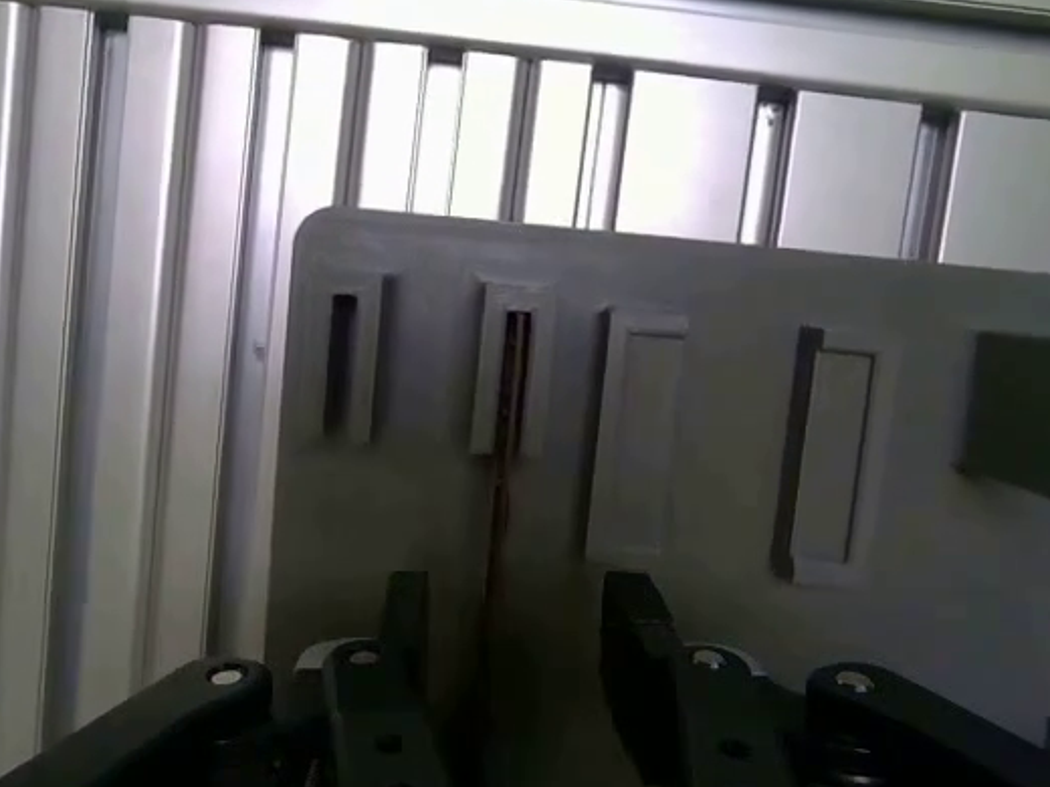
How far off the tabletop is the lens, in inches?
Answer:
7.6
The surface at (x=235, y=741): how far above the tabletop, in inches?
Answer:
3.8
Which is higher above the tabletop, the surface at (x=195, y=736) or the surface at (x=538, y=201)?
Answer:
surface at (x=195, y=736)
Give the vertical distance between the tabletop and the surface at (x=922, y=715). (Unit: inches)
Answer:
3.8
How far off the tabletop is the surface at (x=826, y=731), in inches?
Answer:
3.5
